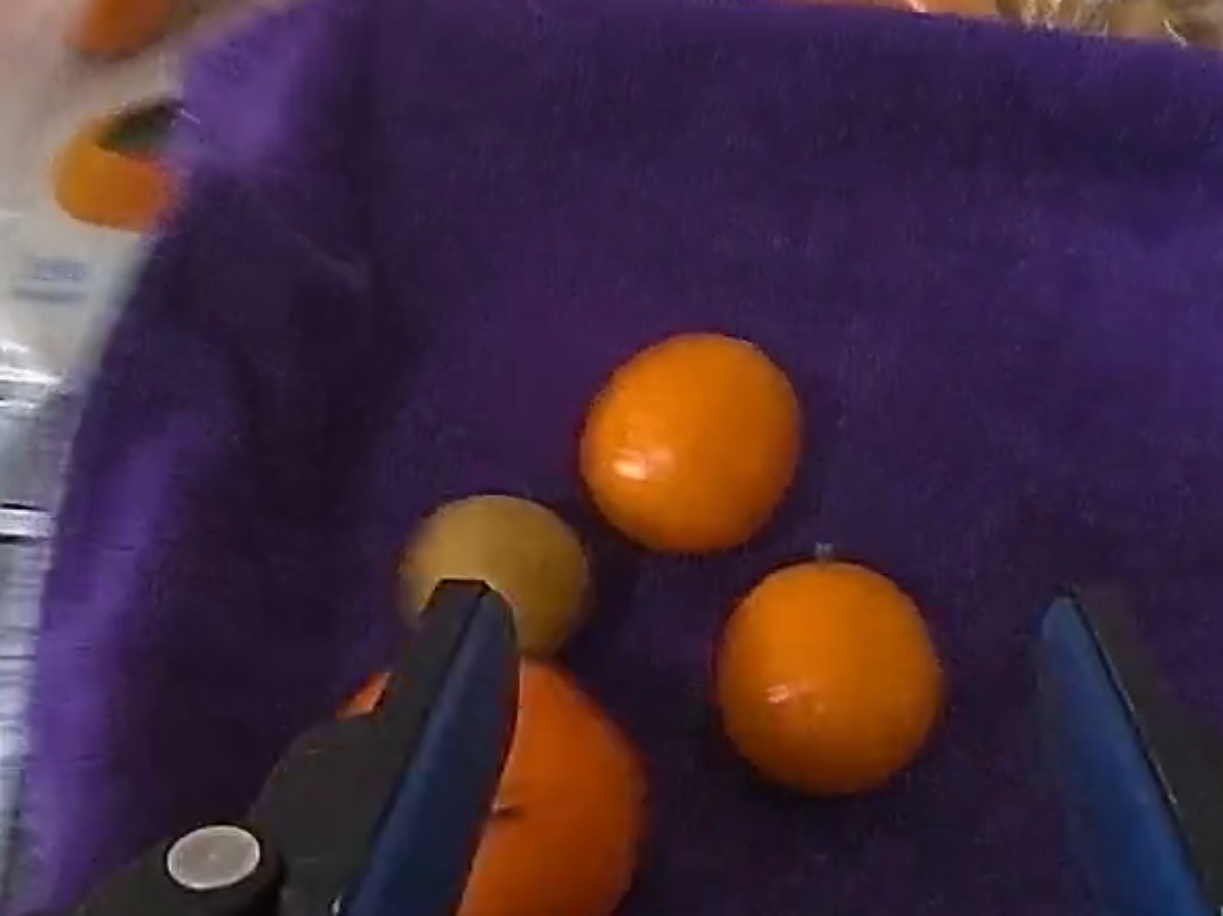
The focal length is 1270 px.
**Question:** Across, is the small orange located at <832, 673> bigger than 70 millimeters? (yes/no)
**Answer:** no

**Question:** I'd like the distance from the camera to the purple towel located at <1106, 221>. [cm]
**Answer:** 26.3 centimeters

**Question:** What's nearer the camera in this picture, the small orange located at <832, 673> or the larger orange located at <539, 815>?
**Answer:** the larger orange

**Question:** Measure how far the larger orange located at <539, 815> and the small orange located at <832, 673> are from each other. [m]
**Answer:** 0.045 meters

